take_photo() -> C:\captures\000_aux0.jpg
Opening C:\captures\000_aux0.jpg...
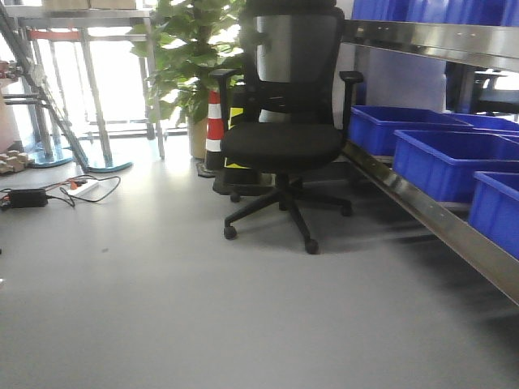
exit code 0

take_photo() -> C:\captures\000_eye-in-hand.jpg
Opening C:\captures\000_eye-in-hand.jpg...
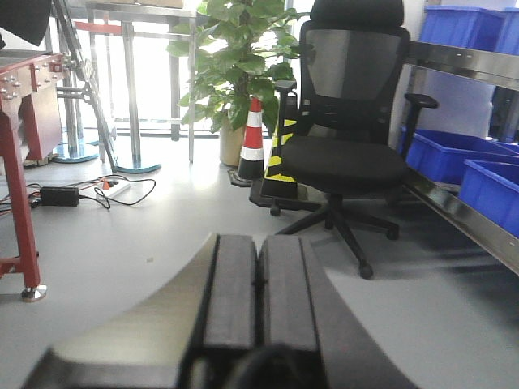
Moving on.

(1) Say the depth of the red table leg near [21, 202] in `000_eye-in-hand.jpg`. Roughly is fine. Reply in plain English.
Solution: The depth is 4 ft.
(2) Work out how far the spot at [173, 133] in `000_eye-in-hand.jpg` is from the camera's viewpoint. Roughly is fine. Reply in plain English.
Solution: It's roughly 10 ft from the lens.
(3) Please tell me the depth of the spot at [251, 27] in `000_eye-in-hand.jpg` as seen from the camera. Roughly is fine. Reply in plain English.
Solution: 7 ft from the camera.
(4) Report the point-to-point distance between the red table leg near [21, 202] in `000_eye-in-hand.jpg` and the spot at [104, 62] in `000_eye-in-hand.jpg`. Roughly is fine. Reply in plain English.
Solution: My estimate is 5 ft.
